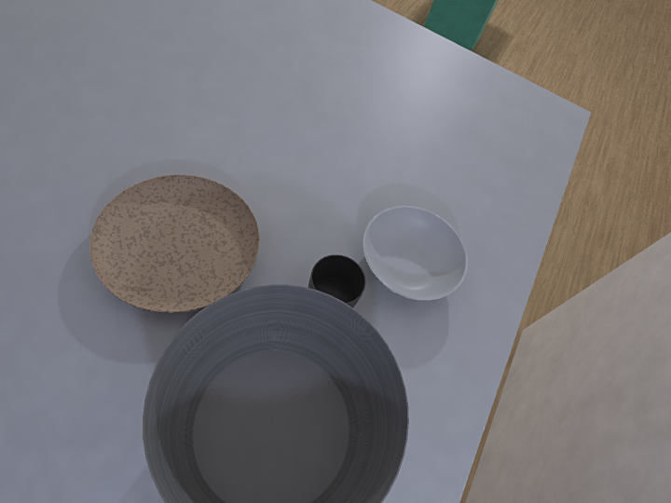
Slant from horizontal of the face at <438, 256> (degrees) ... 31
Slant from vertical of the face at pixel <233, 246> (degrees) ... 90
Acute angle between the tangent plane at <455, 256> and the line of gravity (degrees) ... 36
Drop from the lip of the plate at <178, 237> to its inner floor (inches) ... 0.7
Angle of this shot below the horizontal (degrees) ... 58
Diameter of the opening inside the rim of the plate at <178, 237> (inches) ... 7.2
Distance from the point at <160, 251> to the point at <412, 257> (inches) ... 12.2
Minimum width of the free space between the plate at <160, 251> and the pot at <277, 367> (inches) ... 2.1
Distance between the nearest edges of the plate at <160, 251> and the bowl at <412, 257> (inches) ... 4.9
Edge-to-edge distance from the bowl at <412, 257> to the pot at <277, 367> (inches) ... 3.9
